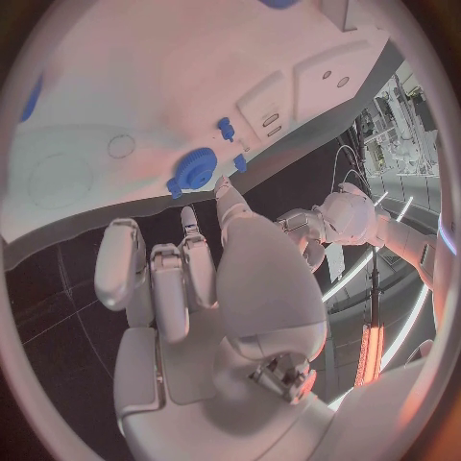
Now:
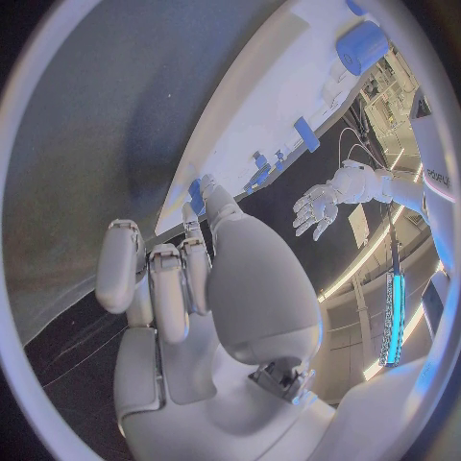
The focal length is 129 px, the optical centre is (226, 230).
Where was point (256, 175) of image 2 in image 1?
[184, 163]
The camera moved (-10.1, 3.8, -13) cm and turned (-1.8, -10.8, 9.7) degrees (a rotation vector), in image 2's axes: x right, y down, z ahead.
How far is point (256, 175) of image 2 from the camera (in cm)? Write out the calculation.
Same point in image 1: (184, 163)
Lens distortion: too large to triangulate
Depth ≈ 27.8 cm
